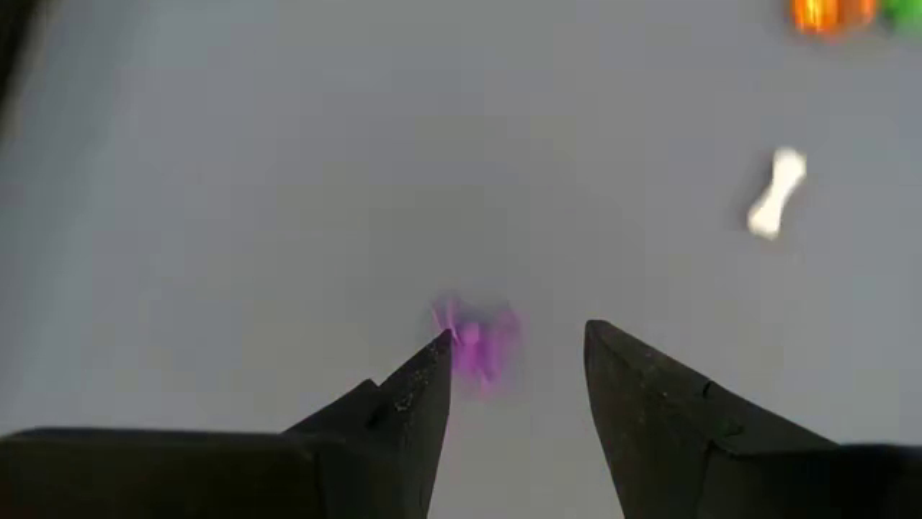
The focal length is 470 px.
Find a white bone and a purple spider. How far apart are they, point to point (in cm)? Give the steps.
White bone: at (788, 172), depth ≈ 15.0 cm
Purple spider: at (484, 338), depth ≈ 15.4 cm
Gap in the image plane ≈ 11.3 cm
Depth gap = 15.4 - 15.0 = 0.4 cm
Total distance = √(gap in the image plane² + depth gap²) = √(11.3² + 0.4²) = 11.3 cm
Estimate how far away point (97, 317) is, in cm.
14.7
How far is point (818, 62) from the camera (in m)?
0.15
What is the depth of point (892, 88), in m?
0.15
